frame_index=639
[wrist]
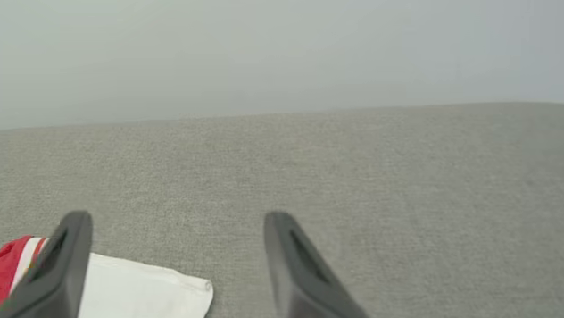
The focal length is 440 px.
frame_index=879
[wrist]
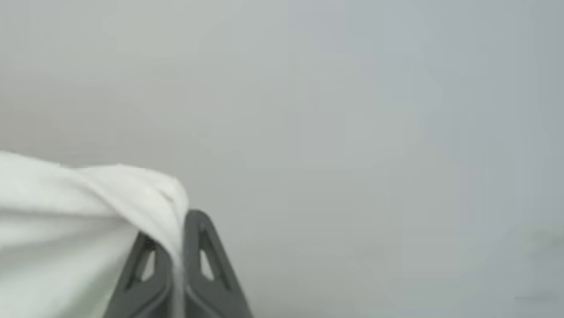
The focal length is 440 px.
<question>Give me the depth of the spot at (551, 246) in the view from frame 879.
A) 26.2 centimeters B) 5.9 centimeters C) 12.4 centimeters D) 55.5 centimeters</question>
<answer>D)</answer>
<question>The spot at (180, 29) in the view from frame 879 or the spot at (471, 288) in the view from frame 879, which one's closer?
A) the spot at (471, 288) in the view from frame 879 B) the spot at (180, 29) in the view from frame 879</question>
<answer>B)</answer>
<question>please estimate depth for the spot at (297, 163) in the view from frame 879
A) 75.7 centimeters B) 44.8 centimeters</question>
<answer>B)</answer>
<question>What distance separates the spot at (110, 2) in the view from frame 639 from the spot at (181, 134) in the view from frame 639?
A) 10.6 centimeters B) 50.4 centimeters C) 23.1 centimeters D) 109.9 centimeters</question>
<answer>C)</answer>
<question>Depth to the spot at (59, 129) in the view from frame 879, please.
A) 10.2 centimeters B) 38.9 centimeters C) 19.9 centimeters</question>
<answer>B)</answer>
